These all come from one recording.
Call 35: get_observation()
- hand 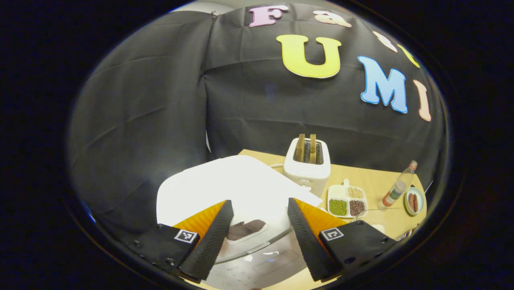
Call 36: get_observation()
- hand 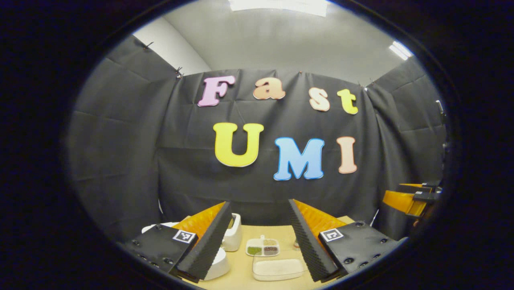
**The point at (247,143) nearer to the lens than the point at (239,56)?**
Yep.

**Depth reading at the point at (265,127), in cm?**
82.2

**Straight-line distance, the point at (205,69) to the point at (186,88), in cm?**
144.3

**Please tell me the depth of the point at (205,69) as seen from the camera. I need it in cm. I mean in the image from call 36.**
181.6

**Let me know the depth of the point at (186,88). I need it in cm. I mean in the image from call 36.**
89.2

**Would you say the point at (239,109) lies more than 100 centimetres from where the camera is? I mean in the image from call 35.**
Nope.

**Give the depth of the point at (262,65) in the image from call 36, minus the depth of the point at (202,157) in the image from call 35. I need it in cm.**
112.5

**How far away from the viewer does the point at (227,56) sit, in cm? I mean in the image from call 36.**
175.3

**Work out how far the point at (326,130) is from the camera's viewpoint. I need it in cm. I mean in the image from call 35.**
57.0

